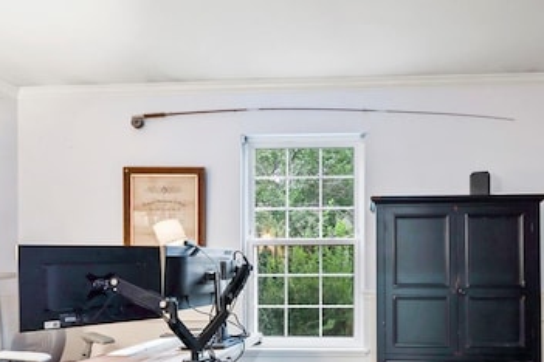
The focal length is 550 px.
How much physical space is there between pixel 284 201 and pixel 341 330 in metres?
1.04

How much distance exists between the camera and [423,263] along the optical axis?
3.33 metres

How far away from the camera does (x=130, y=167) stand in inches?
164

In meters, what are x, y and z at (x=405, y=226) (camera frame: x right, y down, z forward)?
(0.84, 0.29, 3.37)

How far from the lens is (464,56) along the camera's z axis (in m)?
3.46

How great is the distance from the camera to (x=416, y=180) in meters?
3.86

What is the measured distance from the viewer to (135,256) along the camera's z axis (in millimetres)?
2501

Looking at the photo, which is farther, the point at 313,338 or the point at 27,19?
the point at 313,338

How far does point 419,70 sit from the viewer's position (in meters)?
3.75

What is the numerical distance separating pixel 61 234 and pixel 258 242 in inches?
57.5

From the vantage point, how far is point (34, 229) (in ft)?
13.9

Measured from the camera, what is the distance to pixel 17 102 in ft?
14.2

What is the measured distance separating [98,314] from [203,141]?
2016 millimetres

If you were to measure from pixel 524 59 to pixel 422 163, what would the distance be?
3.17 feet

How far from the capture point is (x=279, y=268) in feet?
13.4

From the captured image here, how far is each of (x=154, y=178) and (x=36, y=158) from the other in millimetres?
925

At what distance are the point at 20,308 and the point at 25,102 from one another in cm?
260

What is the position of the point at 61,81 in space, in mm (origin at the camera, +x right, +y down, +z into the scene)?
(-1533, -731, 4190)

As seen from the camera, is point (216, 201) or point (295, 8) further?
point (216, 201)

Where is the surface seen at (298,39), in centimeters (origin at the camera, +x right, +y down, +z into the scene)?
(16, -84, 325)

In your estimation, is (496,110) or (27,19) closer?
(27,19)
